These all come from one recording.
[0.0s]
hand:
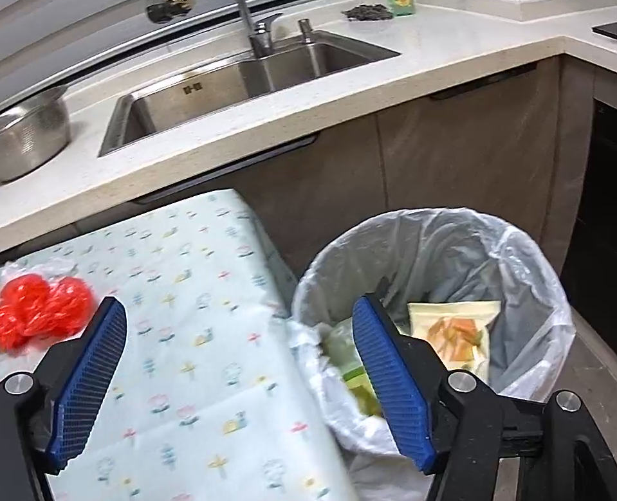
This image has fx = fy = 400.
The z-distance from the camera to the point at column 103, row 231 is 0.531 m.
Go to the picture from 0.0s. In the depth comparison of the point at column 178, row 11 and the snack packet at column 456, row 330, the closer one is the snack packet at column 456, row 330.
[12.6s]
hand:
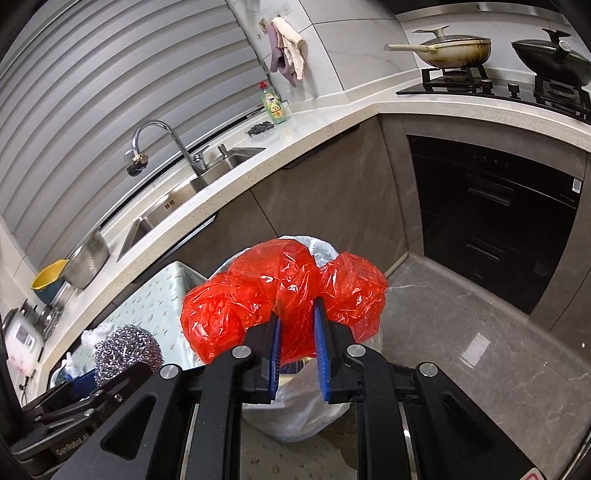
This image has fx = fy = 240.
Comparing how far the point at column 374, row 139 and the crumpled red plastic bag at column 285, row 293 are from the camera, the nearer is the crumpled red plastic bag at column 285, row 293.
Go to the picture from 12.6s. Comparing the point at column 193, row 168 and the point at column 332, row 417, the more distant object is the point at column 193, row 168.
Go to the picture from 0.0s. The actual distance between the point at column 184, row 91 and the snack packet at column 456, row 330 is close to 0.846 m.
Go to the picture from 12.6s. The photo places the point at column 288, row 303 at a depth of 0.105 m.
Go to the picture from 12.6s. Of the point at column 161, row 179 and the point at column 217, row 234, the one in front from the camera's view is the point at column 217, row 234.
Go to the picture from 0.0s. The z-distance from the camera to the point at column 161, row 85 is 0.903 m.
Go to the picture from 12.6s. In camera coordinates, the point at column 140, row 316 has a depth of 0.402 m.
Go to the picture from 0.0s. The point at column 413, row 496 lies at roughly 0.296 m from the camera.
